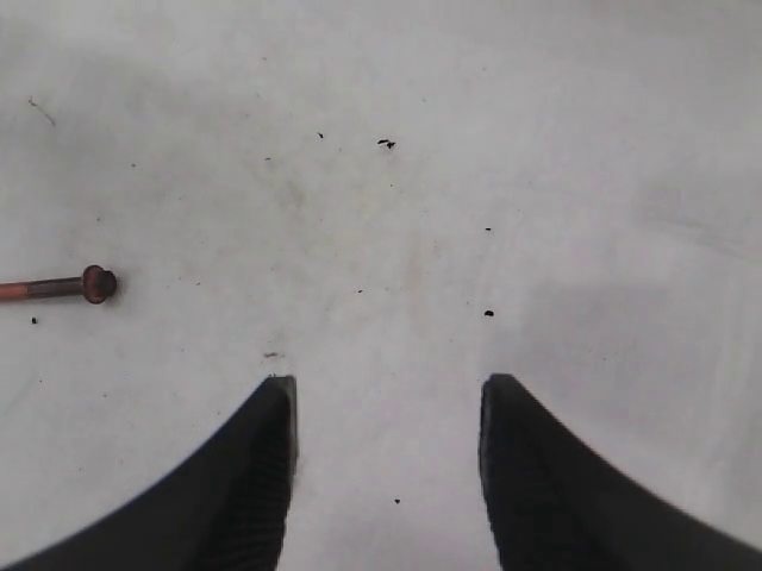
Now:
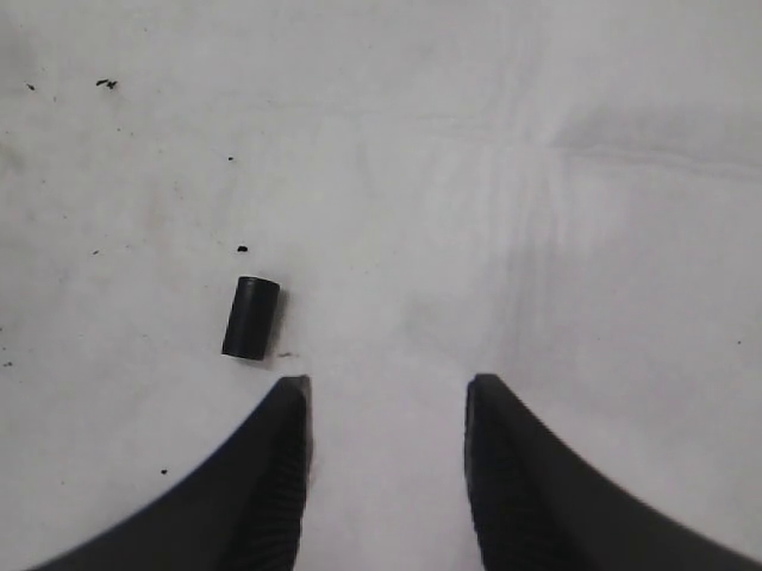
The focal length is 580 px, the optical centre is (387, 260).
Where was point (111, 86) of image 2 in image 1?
[390, 146]
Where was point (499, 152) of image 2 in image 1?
[746, 268]
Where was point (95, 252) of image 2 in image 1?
[359, 291]
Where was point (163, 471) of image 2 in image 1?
[396, 500]
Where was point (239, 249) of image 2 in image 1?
[486, 313]
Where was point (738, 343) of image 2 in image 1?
out of view
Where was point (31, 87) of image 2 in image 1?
[320, 135]
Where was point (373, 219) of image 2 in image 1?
[614, 309]
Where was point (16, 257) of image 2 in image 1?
[290, 282]
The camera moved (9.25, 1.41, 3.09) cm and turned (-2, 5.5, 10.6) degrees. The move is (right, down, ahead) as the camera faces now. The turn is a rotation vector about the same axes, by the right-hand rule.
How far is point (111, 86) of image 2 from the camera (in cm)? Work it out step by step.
In image 1: (390, 146)
Lens distortion: small
Corrected for the turn = (390, 146) rotated by (2, -5.5, -10.6) degrees = (311, 131)
Shift in x = 311 - 111 = 200 px
Pixels from centre = 311 - 387 = -76 px
Depth = (focal length * move right - pixels from centre * move ahead) / shift = (580 * 9.25 - (-76) * 3.09) / 200 = (5365 - (-234.84)) / 200 = 5599.84 / 200 = 28.0 cm
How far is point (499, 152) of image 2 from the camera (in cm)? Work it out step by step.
In image 1: (746, 268)
Lens distortion: small
Corrected for the turn = (746, 268) rotated by (2, -5.5, -10.6) degrees = (668, 190)
Shift in x = 668 - 499 = 169 px
Pixels from centre = 668 - 387 = 281 px
Depth = (focal length * move right - pixels from centre * move ahead) / shift = (580 * 9.25 - 281 * 3.09) / 169 = (5365 - 868.29) / 169 = 4496.71 / 169 = 26.6 cm
